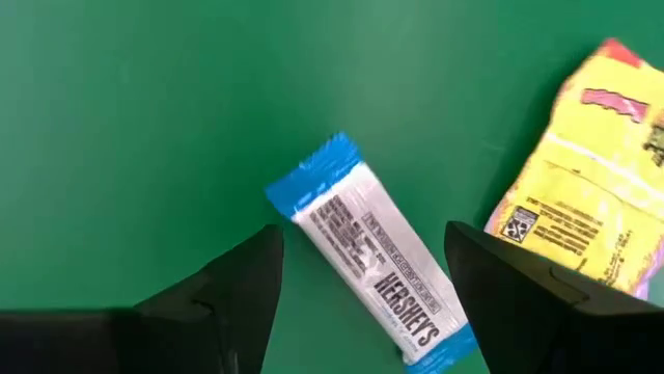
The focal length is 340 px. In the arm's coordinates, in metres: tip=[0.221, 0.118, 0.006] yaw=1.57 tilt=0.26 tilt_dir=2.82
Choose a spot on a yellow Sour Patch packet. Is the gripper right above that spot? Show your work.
Yellow Sour Patch packet: at (591, 197)
Spot straight below the gripper: (360, 240)
Offset right in the picture ≈ 0.089 m
Offset up in the picture ≈ 0.012 m
Picture right, in the arm's axes = (cos(yaw), sin(yaw)) = (cos(1.57), sin(1.57)) = (0.001, 1.000)
Picture up, in the arm's axes = (-sin(yaw), cos(yaw)) = (-1.000, 0.001)
Move = offset right * picture right + offset up * picture up = 0.089 * (0.001, 1.000) + 0.012 * (-1.000, 0.001) = (-0.012, 0.089) m
New position = tip + move = (0.221, 0.118) + (-0.012, 0.089) = (0.209, 0.207) m
Distance to move = sqrt((-0.012)^2 + 0.089^2) = 0.090 m
Lined up (within 0.02 m)? 0.090 >= 0.02, so no
